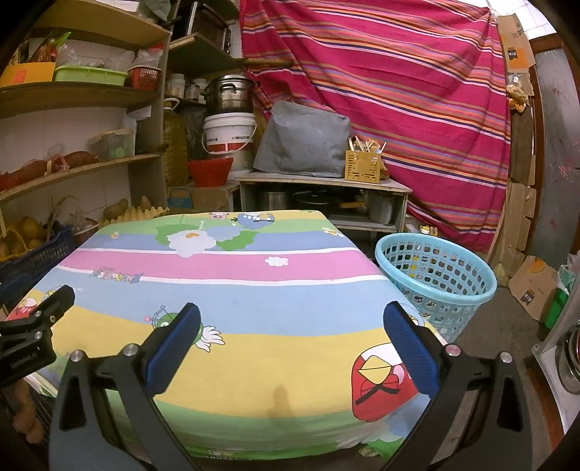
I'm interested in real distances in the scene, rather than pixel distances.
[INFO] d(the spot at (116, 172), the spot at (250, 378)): 115.2 cm
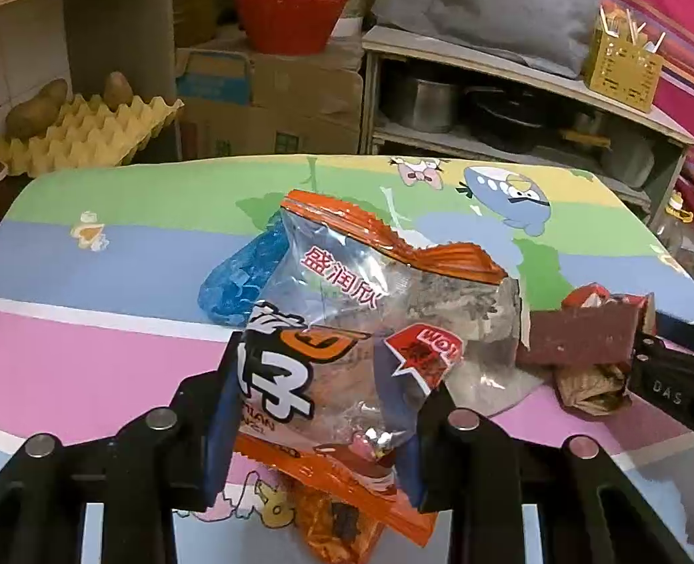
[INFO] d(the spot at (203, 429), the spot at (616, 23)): 98.7 cm
